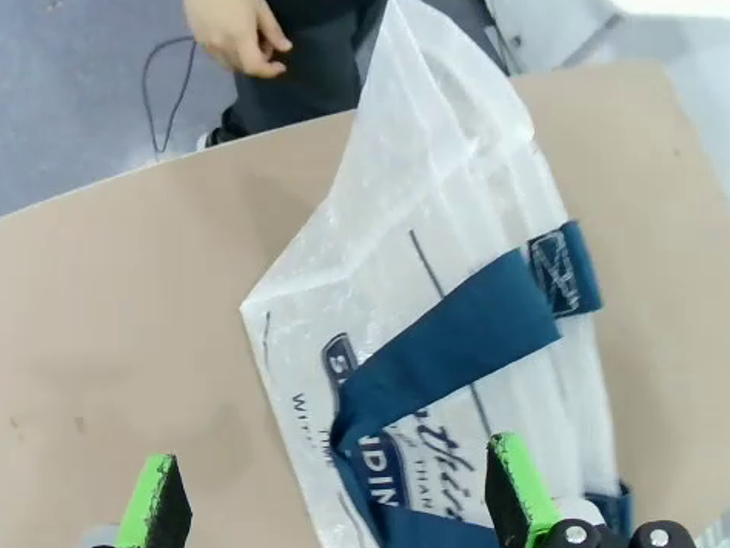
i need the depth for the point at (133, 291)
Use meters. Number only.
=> 0.431
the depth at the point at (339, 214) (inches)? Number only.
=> 13.6
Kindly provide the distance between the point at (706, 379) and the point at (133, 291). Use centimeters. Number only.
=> 64.3
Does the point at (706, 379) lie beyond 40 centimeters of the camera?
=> yes
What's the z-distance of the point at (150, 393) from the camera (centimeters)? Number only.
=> 41.6
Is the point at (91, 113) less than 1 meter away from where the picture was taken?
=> no
